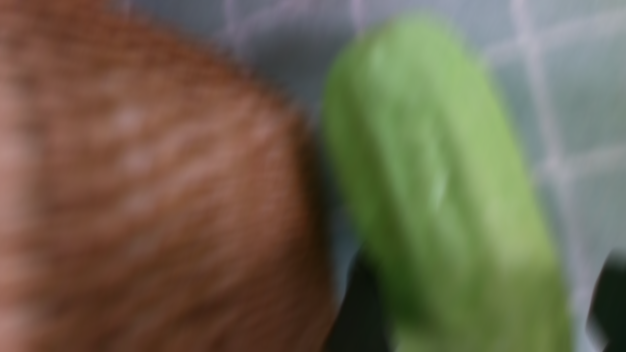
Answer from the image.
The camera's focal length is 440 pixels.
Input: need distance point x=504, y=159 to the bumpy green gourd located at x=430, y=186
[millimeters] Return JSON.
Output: {"estimate_mm": 22}
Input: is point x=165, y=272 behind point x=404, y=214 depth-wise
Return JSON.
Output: {"estimate": false}
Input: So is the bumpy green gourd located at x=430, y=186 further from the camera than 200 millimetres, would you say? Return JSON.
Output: {"estimate": false}
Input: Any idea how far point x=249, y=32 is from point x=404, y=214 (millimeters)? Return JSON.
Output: {"estimate_mm": 112}
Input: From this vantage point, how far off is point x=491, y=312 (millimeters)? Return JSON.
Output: {"estimate_mm": 103}
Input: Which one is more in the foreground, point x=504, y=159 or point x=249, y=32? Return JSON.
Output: {"estimate": "point x=504, y=159"}
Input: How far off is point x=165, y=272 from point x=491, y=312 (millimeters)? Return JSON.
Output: {"estimate_mm": 73}
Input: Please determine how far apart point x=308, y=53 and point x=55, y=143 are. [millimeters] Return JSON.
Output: {"estimate_mm": 117}
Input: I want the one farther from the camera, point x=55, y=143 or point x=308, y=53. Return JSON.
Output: {"estimate": "point x=308, y=53"}
